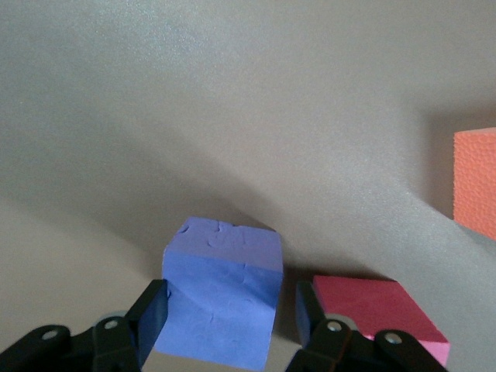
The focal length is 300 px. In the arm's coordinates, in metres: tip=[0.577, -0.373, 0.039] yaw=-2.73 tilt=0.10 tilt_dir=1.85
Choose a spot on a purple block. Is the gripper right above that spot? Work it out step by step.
Purple block: at (221, 290)
Where the gripper would land: (231, 302)
Offset right in the picture: about -0.004 m
Offset up in the picture: about 0.013 m
Picture right, in the arm's axes = (cos(yaw), sin(yaw)) = (cos(-2.73), sin(-2.73)) = (-0.916, -0.400)
Picture up, in the arm's axes = (-sin(yaw), cos(yaw)) = (0.400, -0.916)
Move = offset right * picture right + offset up * picture up = -0.004 * (-0.916, -0.400) + 0.013 * (0.400, -0.916) = (0.009, -0.010) m
Goal = tip + move = (0.577, -0.373) + (0.009, -0.010) = (0.586, -0.383) m
Length of the move = sqrt(0.009^2 + (-0.010)^2) = 0.013 m
Lined up (within 0.02 m)? 0.013 < 0.02, so yes
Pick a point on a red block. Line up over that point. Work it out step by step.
Red block: at (380, 306)
Where the gripper would land: (231, 302)
Offset right in the picture: about 0.086 m
Offset up in the picture: about -0.010 m
Picture right, in the arm's axes = (cos(yaw), sin(yaw)) = (cos(-2.73), sin(-2.73)) = (-0.916, -0.400)
Picture up, in the arm's axes = (-sin(yaw), cos(yaw)) = (0.400, -0.916)
Move = offset right * picture right + offset up * picture up = 0.086 * (-0.916, -0.400) + (-0.010) * (0.400, -0.916) = (-0.083, -0.025) m
Goal = tip + move = (0.577, -0.373) + (-0.083, -0.025) = (0.494, -0.398) m
Length of the move = sqrt((-0.083)^2 + (-0.025)^2) = 0.087 m
Lined up already (within 0.02 m)? 0.087 >= 0.02, so no
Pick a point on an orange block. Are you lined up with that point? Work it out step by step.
Orange block: at (473, 182)
Where the gripper would land: (231, 302)
Offset right in the picture: about 0.142 m
Offset up in the picture: about 0.060 m
Picture right, in the arm's axes = (cos(yaw), sin(yaw)) = (cos(-2.73), sin(-2.73)) = (-0.916, -0.400)
Picture up, in the arm's axes = (-sin(yaw), cos(yaw)) = (0.400, -0.916)
Move = offset right * picture right + offset up * picture up = 0.142 * (-0.916, -0.400) + 0.060 * (0.400, -0.916) = (-0.106, -0.112) m
Goal = tip + move = (0.577, -0.373) + (-0.106, -0.112) = (0.471, -0.485) m
Length of the move = sqrt((-0.106)^2 + (-0.112)^2) = 0.154 m
Lined up (within 0.02 m)? 0.154 >= 0.02, so no
